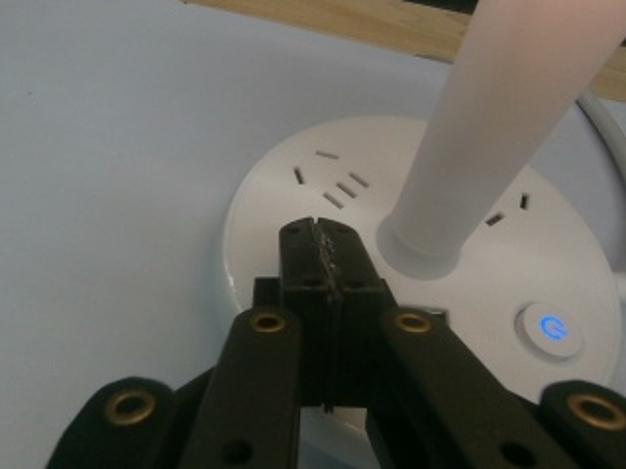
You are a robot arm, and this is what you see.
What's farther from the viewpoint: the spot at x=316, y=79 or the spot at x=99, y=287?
The spot at x=316, y=79

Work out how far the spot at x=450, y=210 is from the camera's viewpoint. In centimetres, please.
Approx. 10.2 cm

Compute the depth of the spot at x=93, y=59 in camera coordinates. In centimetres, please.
Approx. 20.4 cm

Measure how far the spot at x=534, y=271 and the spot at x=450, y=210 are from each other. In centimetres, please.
Approx. 4.3 cm

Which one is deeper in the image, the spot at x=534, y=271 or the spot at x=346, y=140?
The spot at x=346, y=140

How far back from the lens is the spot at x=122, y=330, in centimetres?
Approx. 13.1 cm

